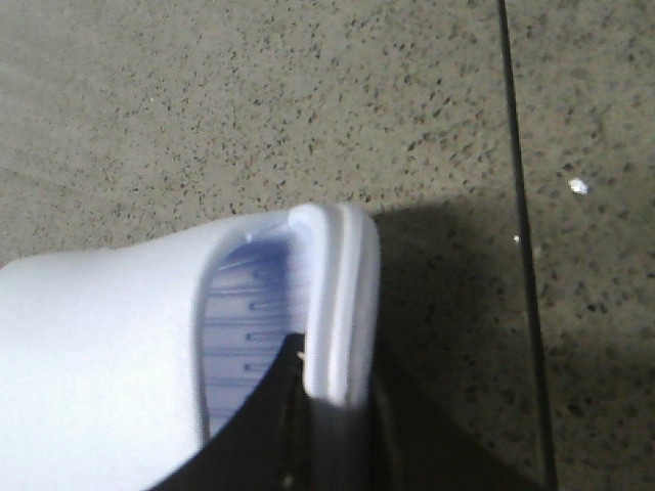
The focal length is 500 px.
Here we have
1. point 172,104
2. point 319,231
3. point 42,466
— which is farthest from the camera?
point 172,104

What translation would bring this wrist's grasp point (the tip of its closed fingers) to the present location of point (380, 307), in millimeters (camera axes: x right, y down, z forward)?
(15, -9, 43)

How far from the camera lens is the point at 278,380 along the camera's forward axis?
91 millimetres

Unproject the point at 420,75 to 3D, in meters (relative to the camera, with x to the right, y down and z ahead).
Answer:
(0.033, -0.054, 0.172)

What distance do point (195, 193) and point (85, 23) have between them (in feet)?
0.767

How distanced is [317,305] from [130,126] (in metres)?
0.241

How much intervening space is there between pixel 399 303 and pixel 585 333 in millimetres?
52

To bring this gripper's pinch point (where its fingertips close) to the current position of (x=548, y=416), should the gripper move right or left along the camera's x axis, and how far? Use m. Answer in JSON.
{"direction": "right", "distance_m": 0.051}

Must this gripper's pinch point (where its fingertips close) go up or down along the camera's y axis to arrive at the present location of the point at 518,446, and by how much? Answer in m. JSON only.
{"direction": "down", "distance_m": 0.020}

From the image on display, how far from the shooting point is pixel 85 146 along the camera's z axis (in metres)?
0.327

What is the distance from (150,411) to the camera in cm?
14.5

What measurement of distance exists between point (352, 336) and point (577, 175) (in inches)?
3.16

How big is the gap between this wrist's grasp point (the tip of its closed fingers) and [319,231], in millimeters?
33

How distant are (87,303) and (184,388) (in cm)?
4.9

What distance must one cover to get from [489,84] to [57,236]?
0.279 meters

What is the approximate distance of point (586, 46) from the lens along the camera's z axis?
5.46 inches

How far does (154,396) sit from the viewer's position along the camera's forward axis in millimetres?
145

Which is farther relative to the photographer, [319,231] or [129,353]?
[129,353]

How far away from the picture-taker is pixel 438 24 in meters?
0.173

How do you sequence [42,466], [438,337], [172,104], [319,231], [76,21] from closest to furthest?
1. [319,231]
2. [438,337]
3. [42,466]
4. [172,104]
5. [76,21]

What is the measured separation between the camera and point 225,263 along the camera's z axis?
0.540 feet

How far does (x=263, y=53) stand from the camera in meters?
0.232

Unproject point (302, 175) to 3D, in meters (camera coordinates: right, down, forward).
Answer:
(-0.009, -0.023, 0.196)

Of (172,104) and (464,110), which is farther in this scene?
(172,104)

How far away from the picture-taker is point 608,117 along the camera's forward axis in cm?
13.1

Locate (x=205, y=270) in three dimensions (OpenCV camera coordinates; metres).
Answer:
(-0.034, 0.011, 0.144)
